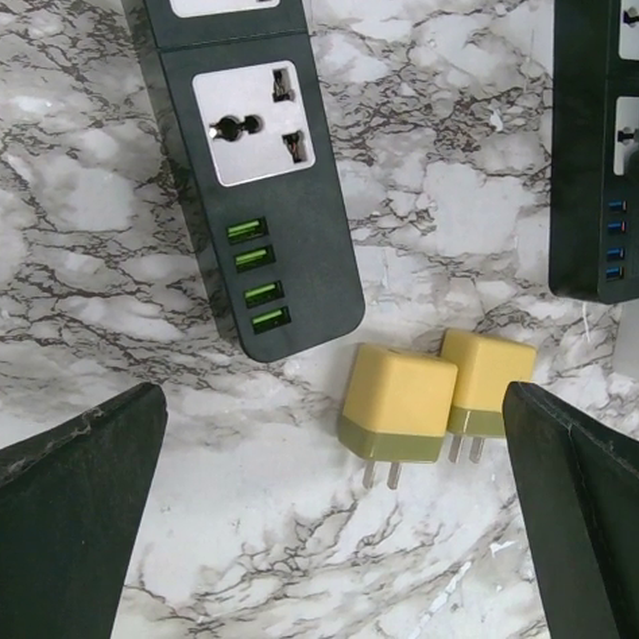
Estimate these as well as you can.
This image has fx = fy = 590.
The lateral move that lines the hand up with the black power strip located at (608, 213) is 4.7 inches right.
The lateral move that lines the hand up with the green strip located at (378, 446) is 0.5 inches right.
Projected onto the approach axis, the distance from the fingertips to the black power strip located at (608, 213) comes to 5.0 inches.
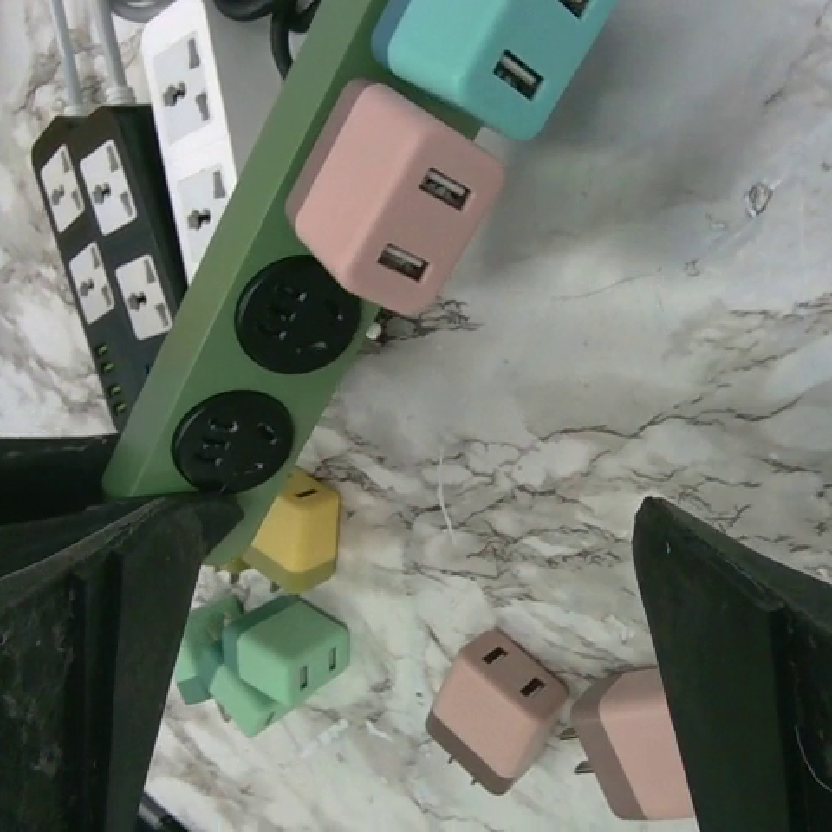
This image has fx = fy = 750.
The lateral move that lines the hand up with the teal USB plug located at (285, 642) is 2.5 inches left.
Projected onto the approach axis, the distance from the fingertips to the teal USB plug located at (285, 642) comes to 2.4 inches.
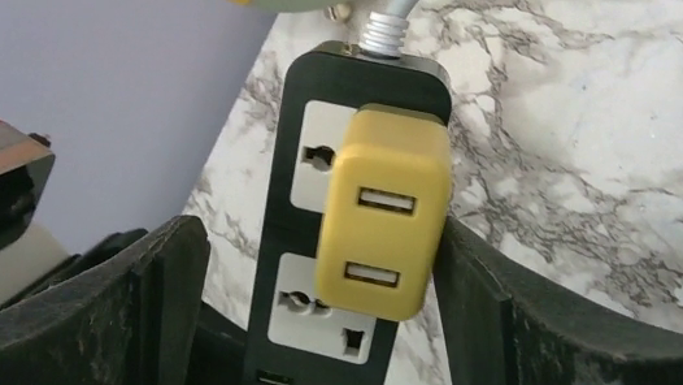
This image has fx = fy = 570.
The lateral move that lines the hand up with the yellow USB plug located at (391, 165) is 0.7 inches right.
